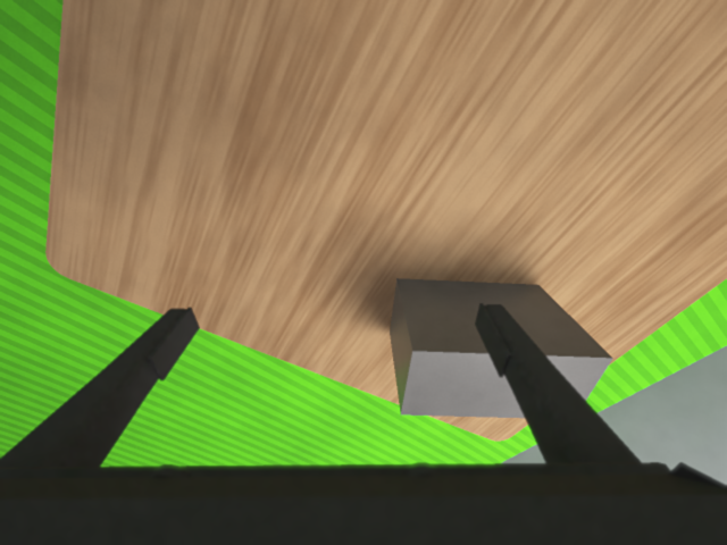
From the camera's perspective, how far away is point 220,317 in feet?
0.765

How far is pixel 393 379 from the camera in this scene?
27.1 centimetres

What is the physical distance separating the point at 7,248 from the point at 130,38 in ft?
0.565

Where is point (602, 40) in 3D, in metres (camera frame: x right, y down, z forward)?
(0.122, -0.118, 0.150)

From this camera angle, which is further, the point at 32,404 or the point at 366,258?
the point at 32,404

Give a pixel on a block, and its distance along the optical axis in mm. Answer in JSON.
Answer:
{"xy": [458, 355], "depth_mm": 155}

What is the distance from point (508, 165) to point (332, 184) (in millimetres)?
108

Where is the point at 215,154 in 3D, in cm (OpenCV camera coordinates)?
(-8.8, -7.0, 17.5)

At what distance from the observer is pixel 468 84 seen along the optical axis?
0.159 meters

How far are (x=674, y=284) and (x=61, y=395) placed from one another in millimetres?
532

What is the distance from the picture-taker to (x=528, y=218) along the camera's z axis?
19.7cm

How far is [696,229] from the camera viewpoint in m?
0.202

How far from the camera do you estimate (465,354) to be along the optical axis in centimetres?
15.5

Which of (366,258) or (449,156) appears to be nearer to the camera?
(449,156)

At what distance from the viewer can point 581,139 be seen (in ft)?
0.568

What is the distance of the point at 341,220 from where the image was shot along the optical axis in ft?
0.642

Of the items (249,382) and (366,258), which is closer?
(366,258)

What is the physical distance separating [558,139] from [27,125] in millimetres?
304
